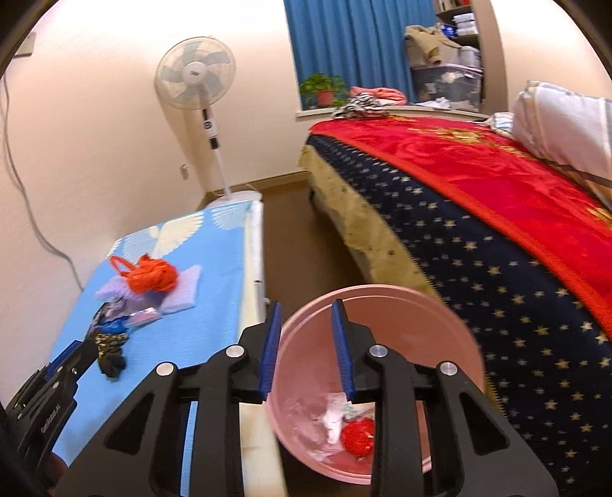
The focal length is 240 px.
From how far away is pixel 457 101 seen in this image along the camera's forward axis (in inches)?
58.02

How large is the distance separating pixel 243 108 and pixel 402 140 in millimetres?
1243

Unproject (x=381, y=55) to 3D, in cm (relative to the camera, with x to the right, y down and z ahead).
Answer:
(74.5, -193.2, 162.7)

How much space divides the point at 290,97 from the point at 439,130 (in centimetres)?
109.3

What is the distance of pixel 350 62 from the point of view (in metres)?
1.67

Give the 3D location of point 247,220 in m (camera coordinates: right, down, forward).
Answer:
(-0.121, -0.064, 0.480)

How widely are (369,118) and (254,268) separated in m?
0.84

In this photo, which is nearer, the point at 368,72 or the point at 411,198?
the point at 411,198

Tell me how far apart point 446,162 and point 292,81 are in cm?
139.4

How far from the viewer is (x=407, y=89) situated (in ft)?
6.02

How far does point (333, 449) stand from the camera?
0.33m

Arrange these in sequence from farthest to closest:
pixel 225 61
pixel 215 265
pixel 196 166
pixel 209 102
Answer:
pixel 196 166, pixel 209 102, pixel 225 61, pixel 215 265

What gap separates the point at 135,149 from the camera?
70.2 cm

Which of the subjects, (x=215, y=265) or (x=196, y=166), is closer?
(x=215, y=265)

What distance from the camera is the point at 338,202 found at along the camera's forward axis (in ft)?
2.26

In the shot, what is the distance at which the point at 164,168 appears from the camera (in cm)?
96.5

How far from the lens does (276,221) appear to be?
1.27 m

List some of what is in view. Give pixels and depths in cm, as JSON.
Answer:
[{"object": "red wrapper", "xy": [357, 436], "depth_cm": 33.0}, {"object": "pink bin", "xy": [440, 338], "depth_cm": 26.3}]
